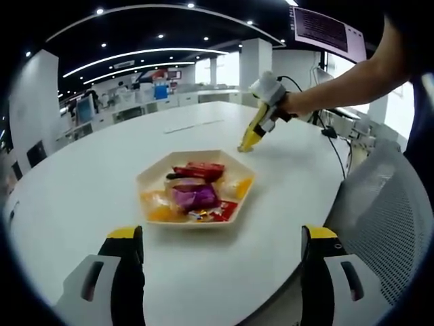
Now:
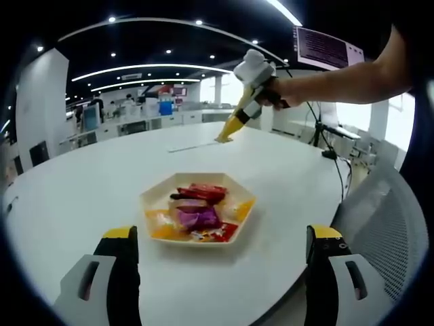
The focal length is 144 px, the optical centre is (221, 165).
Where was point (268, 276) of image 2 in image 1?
[271, 257]
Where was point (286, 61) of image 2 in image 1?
[283, 41]
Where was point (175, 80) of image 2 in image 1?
[169, 64]
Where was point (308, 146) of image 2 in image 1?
[307, 124]
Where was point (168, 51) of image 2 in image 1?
[160, 36]
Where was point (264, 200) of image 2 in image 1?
[264, 176]
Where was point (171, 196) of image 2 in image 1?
[168, 176]
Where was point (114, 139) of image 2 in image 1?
[110, 127]
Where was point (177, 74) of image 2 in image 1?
[171, 58]
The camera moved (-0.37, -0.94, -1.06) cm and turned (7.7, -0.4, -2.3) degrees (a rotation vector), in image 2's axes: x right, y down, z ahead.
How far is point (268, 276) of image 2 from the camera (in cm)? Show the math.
In image 1: (271, 257)
Lens distortion: too large to triangulate
Depth ~ 14.2 cm
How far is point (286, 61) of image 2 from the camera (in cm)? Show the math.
In image 1: (283, 41)
Lens distortion: too large to triangulate
Depth ~ 338.2 cm
